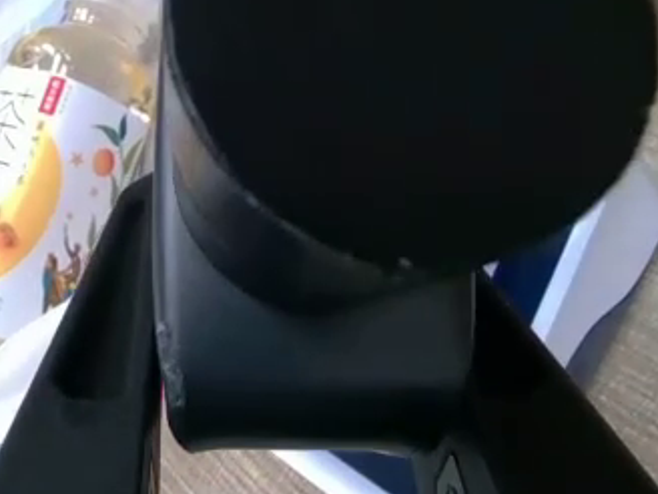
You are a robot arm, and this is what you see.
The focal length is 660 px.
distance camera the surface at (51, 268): Measured from the camera, the surface at (51, 268) is 24.8 cm away.
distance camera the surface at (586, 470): Measured from the camera, the surface at (586, 470) is 8.2 cm away.
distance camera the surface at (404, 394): Measured from the camera, the surface at (404, 394) is 7.6 cm away.
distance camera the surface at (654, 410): Measured from the camera, the surface at (654, 410) is 18.4 cm away.
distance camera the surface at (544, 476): Measured from the camera, the surface at (544, 476) is 8.0 cm away.
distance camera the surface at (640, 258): Measured from the camera, the surface at (640, 258) is 18.9 cm away.
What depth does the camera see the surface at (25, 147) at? The picture puts the surface at (25, 147) at a depth of 24.2 cm.
